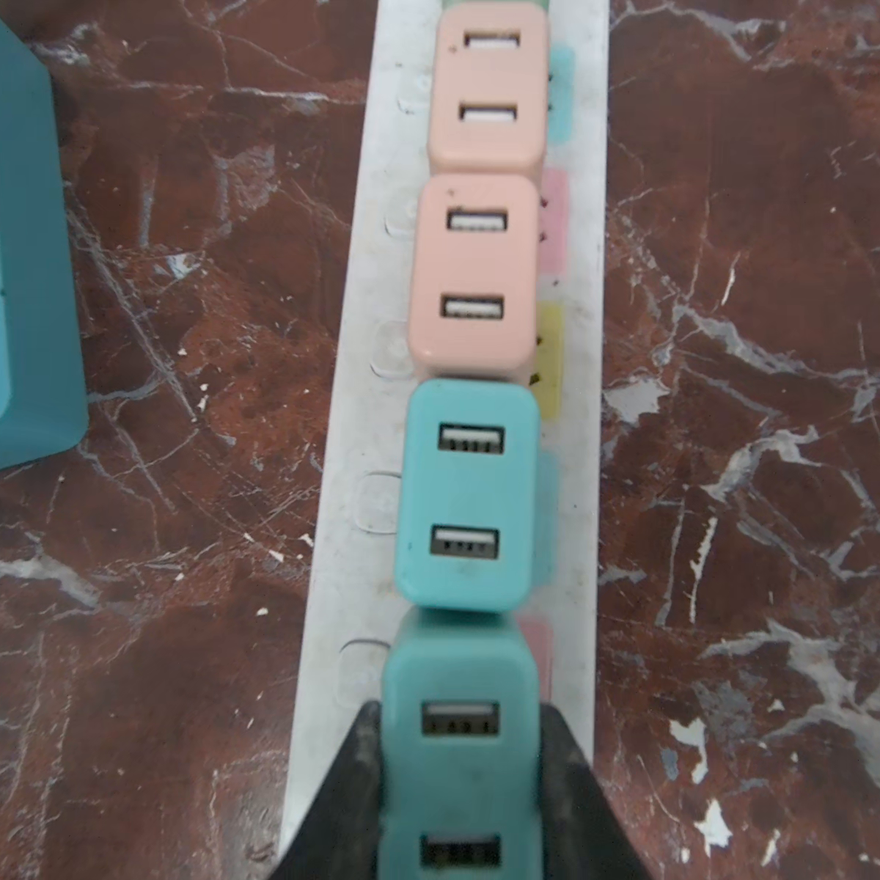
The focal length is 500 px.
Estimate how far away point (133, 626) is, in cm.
16.5
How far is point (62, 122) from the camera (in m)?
0.203
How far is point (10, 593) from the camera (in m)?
0.169
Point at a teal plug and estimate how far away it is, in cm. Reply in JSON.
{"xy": [459, 738], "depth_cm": 7.9}
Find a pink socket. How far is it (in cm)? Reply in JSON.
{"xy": [479, 212], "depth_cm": 10.2}
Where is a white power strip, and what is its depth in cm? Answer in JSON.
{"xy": [356, 609], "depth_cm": 12.8}
